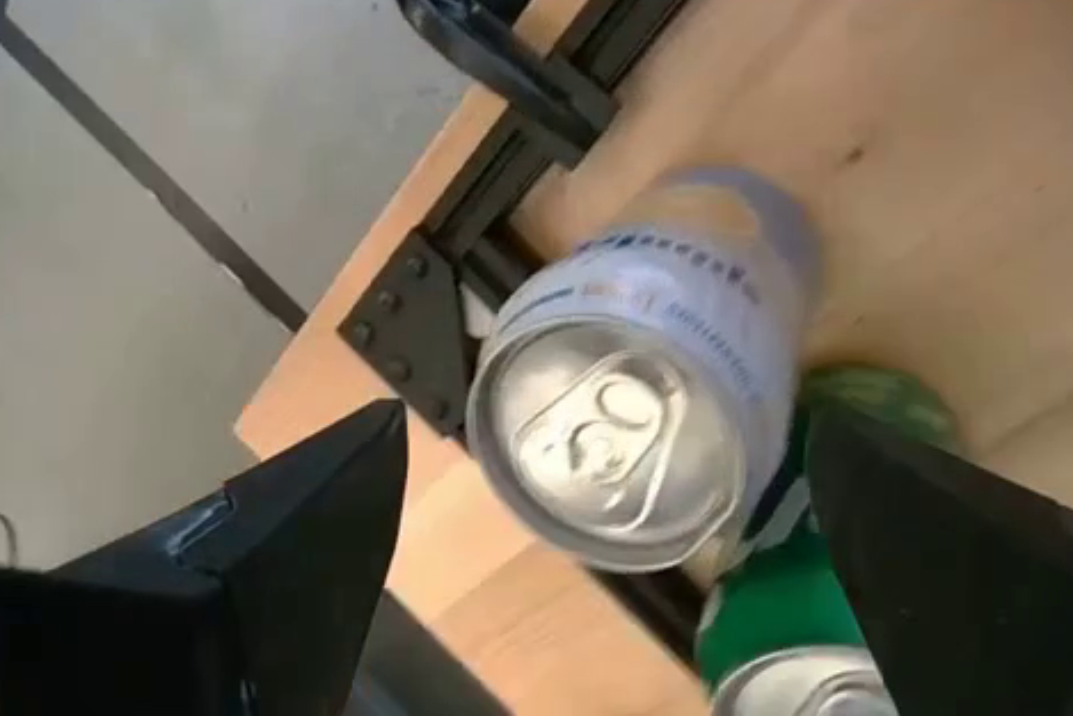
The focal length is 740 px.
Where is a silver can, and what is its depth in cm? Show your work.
Location: (637, 369)
Edge pixels: (493, 333), (792, 392)
Span in pixels = √((792 - 493)² + (392 - 333)²) = 305 px
True span ≈ 6.0 cm
Distance from the camera = focal length · true span / span in pixels = 740 · 6.0 / 305 = 14.6 cm
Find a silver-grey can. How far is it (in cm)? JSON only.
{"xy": [808, 680], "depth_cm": 14.5}
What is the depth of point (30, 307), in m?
1.838
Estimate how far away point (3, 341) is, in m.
1.945
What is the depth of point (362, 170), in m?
1.291
